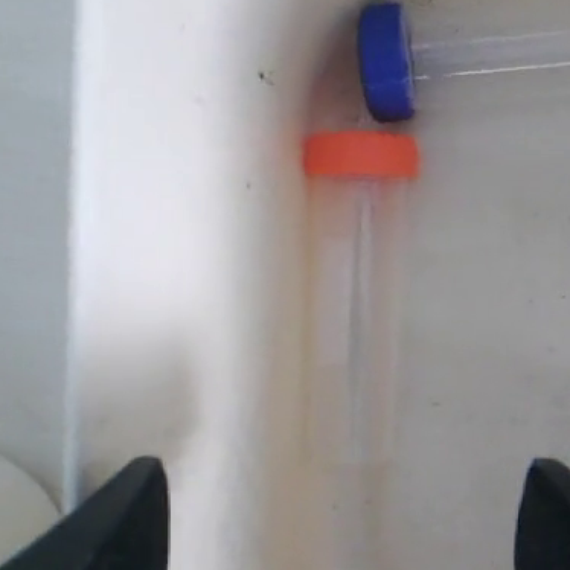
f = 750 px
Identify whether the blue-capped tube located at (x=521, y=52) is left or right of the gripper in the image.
Right.
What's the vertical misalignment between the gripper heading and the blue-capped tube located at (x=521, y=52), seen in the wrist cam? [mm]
66 millimeters up.
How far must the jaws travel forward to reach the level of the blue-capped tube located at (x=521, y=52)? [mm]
148 millimeters.
